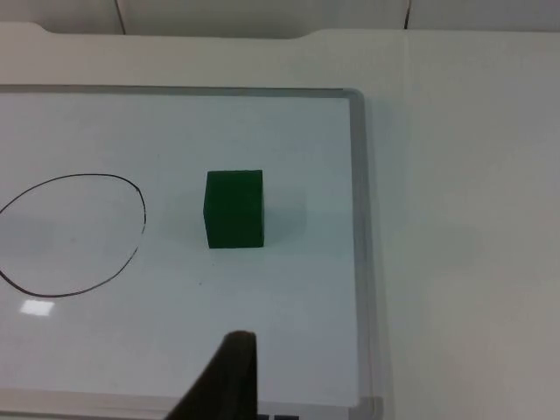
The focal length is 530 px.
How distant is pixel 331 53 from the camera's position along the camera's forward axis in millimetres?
679

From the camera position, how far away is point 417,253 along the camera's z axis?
46.3 centimetres

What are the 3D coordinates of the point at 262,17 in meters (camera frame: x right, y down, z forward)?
(-0.023, -0.282, 0.730)

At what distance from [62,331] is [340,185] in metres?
0.277

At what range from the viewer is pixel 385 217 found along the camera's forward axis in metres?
0.492

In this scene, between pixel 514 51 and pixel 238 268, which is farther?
pixel 514 51

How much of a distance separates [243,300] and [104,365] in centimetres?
11.5

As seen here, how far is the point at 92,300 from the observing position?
0.442m

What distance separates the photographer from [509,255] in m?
0.459

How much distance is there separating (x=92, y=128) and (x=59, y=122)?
0.042 metres

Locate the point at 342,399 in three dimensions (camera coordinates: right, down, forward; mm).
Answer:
(44, 123, 377)

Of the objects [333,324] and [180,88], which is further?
[180,88]

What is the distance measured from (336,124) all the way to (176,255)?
0.232 metres

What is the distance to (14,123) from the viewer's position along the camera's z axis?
604mm

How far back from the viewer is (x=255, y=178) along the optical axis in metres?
0.456

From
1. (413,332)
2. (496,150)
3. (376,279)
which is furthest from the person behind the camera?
(496,150)

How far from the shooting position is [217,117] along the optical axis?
1.952 ft

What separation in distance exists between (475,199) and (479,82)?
192 millimetres

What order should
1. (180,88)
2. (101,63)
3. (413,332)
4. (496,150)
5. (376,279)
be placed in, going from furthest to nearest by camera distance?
(101,63)
(180,88)
(496,150)
(376,279)
(413,332)

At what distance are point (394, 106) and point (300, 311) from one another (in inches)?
11.44

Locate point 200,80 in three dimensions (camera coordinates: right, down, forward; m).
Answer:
(-0.096, -0.177, 0.652)

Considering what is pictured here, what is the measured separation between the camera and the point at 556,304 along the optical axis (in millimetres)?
425

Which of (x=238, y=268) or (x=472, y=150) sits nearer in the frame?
(x=238, y=268)
